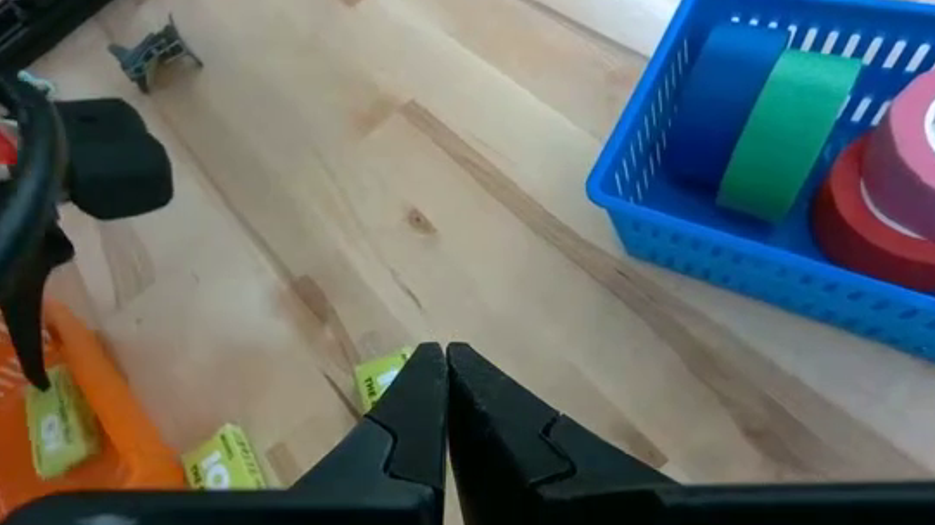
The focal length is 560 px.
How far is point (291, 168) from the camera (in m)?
0.330
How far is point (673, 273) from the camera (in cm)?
23.9
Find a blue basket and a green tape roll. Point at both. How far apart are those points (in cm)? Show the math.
Blue basket: at (759, 258), depth ≈ 18.2 cm
Green tape roll: at (806, 92), depth ≈ 18.7 cm
Offset across the image ≈ 6.0 cm
Depth offset = 18.7 - 18.2 = 0.5 cm
Distance = sqrt(offset across the image^2 + depth offset^2) = sqrt(6.0^2 + 0.5^2) = 6.0 cm
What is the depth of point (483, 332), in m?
0.254
